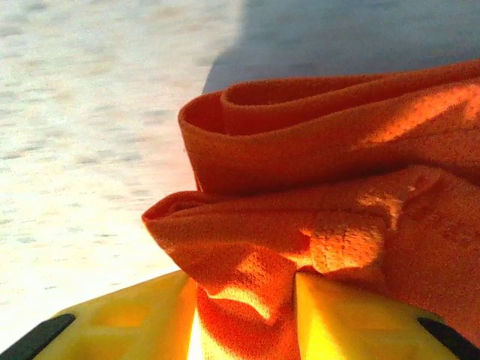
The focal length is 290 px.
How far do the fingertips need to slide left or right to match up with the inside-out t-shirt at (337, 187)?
21 millimeters right
